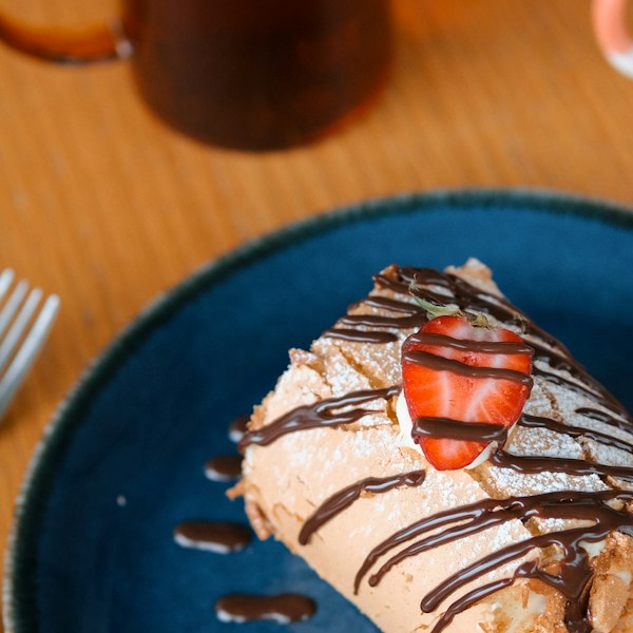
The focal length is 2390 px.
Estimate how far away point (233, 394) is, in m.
0.55
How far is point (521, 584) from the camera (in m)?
0.49
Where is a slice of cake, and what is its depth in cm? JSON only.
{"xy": [480, 499], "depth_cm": 49.4}
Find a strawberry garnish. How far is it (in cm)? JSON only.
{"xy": [464, 386], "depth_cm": 49.4}
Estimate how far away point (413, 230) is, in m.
0.57
